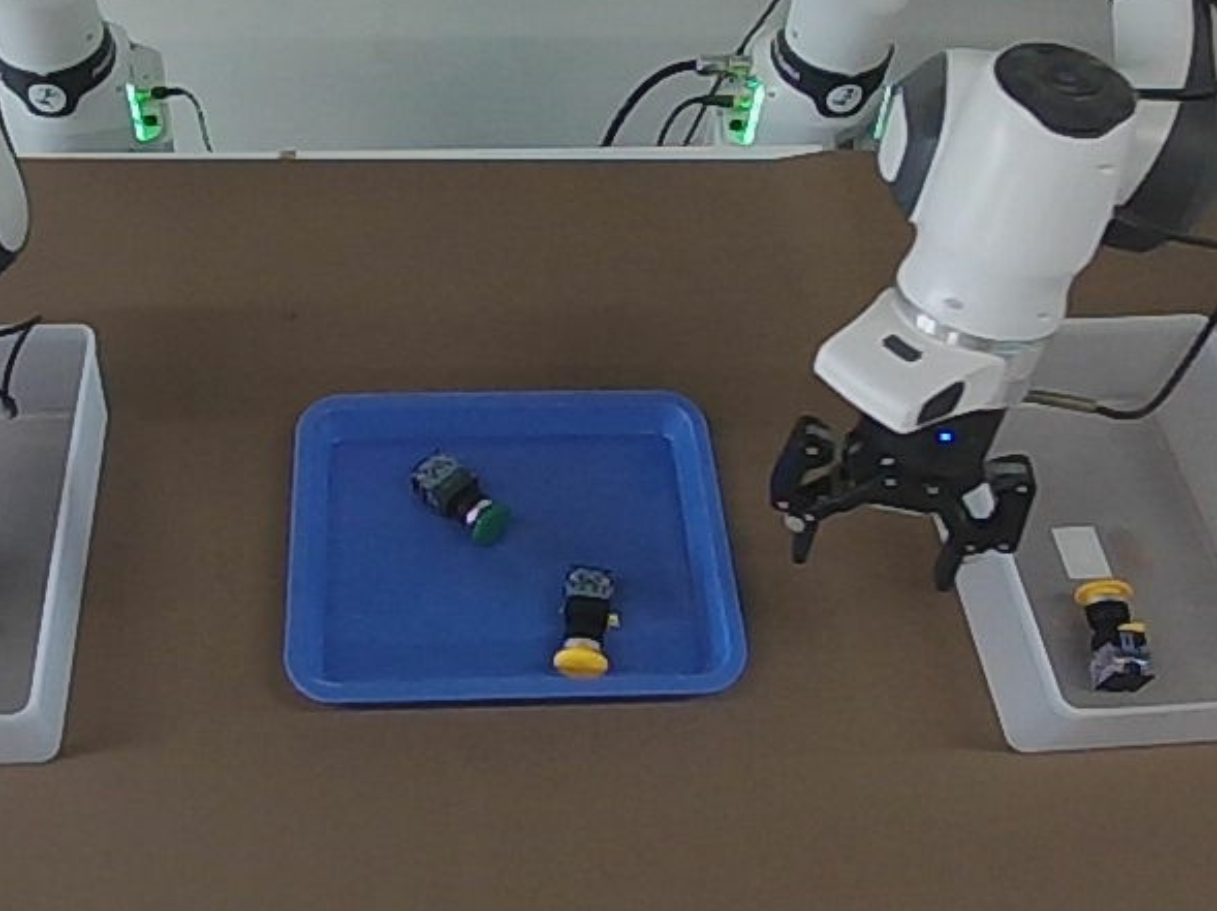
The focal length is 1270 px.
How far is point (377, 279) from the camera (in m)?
1.153
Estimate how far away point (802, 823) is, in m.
0.870
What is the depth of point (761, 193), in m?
1.229
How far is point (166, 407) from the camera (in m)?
1.064
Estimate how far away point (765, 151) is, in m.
1.397
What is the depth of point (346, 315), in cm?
112.9
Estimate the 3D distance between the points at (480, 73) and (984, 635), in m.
1.282
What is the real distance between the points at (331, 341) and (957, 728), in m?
0.585
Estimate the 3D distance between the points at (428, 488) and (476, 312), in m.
0.202
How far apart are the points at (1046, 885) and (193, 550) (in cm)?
64.9
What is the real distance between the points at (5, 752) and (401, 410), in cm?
39.3
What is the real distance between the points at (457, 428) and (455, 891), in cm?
36.6
